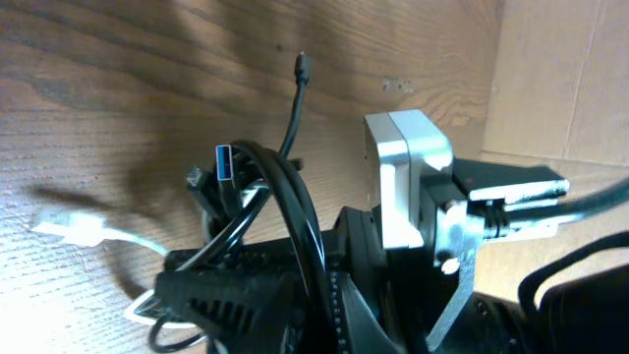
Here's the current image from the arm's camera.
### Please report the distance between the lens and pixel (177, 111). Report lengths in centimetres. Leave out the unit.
18.7

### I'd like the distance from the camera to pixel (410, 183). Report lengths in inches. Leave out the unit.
3.8

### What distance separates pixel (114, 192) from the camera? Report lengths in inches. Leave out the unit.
6.6

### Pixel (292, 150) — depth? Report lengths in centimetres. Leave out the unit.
26.9

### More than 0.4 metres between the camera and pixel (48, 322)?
no

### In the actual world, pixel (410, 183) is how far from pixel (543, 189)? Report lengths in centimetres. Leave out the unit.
3.6

